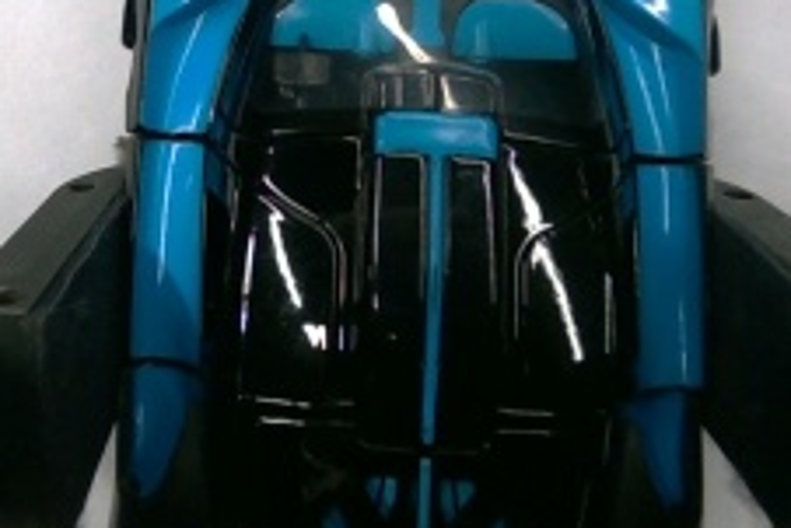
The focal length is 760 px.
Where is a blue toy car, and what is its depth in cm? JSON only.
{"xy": [421, 40], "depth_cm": 7.2}
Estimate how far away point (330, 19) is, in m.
0.072
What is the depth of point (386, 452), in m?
0.070
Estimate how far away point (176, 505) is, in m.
0.070
